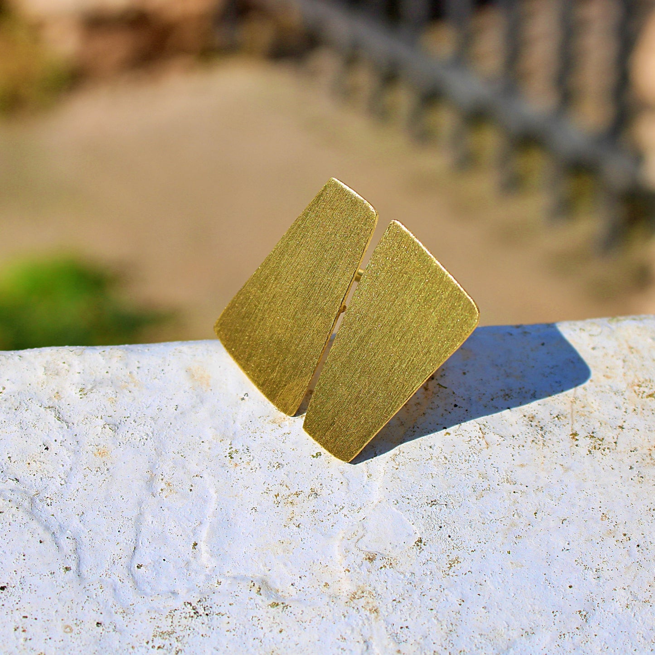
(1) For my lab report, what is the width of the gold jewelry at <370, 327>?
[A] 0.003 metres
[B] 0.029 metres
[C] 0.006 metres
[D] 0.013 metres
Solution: B
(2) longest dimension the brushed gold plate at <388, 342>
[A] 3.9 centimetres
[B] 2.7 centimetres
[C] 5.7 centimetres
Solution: B
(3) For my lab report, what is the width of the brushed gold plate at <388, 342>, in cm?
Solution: 1.3 centimetres
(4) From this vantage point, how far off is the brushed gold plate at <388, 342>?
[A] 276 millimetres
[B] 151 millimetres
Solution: B
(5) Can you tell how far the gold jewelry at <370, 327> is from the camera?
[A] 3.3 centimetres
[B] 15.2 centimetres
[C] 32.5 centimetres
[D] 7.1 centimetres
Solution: B
